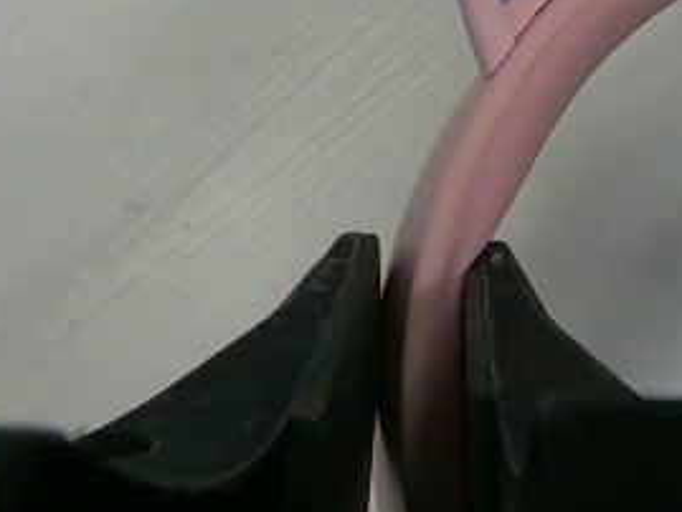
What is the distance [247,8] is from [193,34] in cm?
2.2

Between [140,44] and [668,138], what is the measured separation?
209 mm

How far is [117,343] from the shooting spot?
0.355 meters

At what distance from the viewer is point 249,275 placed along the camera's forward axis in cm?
36.3

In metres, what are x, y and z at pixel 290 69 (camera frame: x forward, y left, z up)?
(0.375, 0.019, 0.071)

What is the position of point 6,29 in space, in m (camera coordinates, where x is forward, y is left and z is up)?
(0.365, 0.120, 0.082)

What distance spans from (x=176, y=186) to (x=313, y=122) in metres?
0.055

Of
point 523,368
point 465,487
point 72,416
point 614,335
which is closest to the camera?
point 523,368

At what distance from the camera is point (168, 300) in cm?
35.9

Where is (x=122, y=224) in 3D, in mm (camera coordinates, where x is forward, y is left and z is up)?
(360, 76, 12)

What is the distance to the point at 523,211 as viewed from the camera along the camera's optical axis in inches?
14.86

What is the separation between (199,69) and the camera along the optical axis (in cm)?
37.1

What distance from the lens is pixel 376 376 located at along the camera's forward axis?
0.434ft

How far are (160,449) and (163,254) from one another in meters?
0.290

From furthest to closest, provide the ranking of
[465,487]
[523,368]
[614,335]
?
[614,335], [465,487], [523,368]

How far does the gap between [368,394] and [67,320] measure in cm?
25.0

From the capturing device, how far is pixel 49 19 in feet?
1.204

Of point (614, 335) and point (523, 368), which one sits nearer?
point (523, 368)

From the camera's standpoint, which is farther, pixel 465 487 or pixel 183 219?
pixel 183 219

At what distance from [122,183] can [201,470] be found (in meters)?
0.304

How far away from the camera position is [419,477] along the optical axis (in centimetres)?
12.8

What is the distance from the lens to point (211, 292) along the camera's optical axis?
0.360 meters

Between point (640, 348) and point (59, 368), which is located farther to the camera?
point (640, 348)
